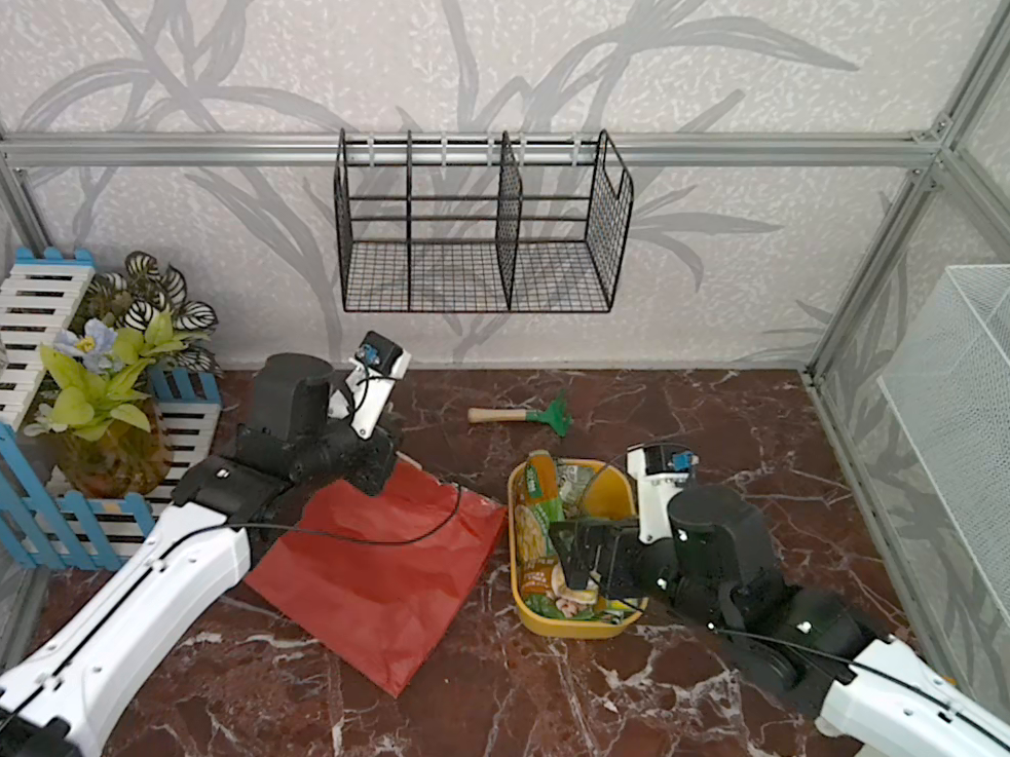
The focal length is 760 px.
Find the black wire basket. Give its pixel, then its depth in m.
(425, 222), 1.062 m
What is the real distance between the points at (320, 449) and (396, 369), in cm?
10.7
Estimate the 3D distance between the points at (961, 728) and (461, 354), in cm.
89.5
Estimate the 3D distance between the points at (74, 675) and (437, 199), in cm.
79.6
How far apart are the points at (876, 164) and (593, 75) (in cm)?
41.4
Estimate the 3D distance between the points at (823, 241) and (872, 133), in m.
0.171
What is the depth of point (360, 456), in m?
0.713
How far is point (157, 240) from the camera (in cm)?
109.0
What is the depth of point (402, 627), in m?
0.909
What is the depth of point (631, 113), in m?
0.956
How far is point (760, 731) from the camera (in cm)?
86.7
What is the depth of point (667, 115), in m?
0.958
